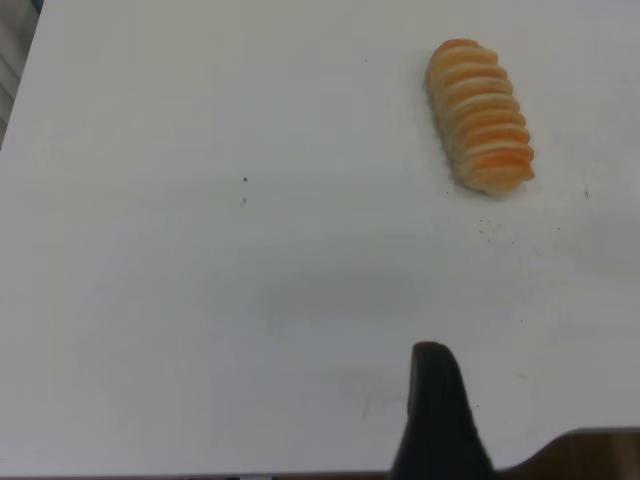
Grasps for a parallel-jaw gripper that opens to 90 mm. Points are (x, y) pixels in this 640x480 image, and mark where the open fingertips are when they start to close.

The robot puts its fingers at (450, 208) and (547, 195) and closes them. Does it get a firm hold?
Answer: No

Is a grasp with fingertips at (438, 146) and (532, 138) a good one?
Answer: Yes

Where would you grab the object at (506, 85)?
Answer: [[429, 128], [524, 112]]

